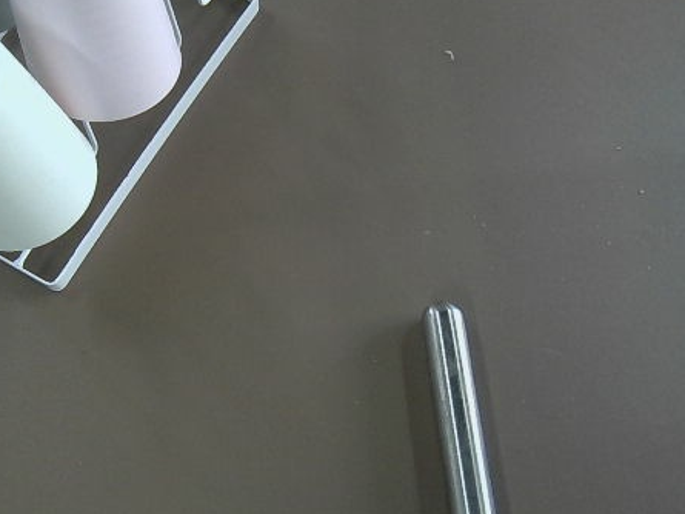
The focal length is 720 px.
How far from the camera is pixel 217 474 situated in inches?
15.15

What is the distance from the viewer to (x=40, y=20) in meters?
0.303

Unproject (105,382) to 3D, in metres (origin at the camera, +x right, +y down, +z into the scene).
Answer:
(-0.133, 0.071, 0.394)

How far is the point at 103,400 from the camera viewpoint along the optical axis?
1.282 feet

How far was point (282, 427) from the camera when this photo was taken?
39.6 centimetres

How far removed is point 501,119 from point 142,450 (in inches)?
11.69

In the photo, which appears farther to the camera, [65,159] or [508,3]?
[508,3]

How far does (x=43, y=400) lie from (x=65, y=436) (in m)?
0.024

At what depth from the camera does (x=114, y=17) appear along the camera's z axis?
308 millimetres

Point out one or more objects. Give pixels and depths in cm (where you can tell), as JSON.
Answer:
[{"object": "steel muddler", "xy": [468, 485], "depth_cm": 38.0}, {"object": "wire cup rack", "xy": [116, 200]}]

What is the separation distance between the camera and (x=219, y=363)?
0.403m

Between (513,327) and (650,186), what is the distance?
5.10 inches

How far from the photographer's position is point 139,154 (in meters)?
0.435

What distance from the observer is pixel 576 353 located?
16.71 inches

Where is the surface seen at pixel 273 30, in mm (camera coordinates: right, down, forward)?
(-45, -147, 470)

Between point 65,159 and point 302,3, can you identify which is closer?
point 65,159

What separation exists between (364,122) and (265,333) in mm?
148
